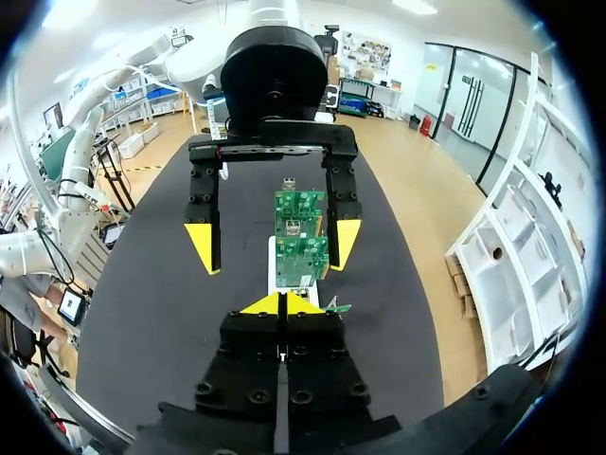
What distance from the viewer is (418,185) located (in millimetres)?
1882

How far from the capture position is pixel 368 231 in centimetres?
40.7

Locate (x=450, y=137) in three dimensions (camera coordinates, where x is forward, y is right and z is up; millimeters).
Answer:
(2808, 3208, 1680)

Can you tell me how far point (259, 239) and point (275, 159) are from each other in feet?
0.77

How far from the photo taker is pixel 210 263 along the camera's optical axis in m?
0.13

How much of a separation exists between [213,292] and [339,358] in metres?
0.29

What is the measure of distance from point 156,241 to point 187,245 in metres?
0.08

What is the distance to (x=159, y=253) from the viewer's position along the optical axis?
34.2 centimetres

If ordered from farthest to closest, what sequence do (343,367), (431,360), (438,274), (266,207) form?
(438,274) → (266,207) → (431,360) → (343,367)

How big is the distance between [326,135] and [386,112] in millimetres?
4561

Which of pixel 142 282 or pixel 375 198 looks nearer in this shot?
pixel 142 282

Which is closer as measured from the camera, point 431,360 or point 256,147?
point 256,147

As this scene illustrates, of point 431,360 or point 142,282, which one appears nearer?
point 431,360

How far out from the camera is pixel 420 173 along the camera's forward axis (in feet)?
6.76

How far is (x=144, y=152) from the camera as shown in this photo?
2272 mm

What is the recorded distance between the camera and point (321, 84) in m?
0.10

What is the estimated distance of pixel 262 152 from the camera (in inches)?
6.11

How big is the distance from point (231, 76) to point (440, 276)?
1608mm

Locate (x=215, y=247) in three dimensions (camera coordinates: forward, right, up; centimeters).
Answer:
(13.3, -5.3, -1.9)

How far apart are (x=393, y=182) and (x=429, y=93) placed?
333.3cm

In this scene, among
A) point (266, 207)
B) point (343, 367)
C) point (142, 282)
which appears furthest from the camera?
point (266, 207)

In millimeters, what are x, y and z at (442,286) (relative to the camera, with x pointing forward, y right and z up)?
(1067, 1081, -466)

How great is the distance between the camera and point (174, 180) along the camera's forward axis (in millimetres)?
513
